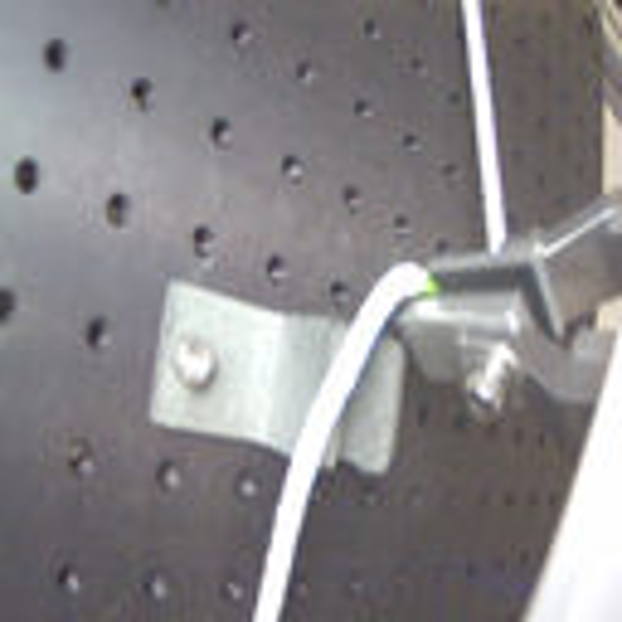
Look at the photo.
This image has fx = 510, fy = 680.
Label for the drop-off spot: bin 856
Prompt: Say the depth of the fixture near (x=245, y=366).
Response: 5.5 in

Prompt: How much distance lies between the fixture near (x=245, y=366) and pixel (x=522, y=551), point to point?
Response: 6.9 in

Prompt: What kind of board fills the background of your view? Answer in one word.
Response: Pegboard

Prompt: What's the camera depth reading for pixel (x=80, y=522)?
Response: 4.5 in

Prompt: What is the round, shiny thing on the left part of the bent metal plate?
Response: It is the head of a screw or bolt.

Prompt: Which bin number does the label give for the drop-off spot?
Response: The label gives bin 856 for the drop-off spot.

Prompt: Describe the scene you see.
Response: A dark panel with rows of small holes fills the background, and a bent metal bracket is attached to it with a screw. A white cable curves down in front of the bracket, with grey and metallic hardware to its right. Another thin white strand runs down from the top of the view.

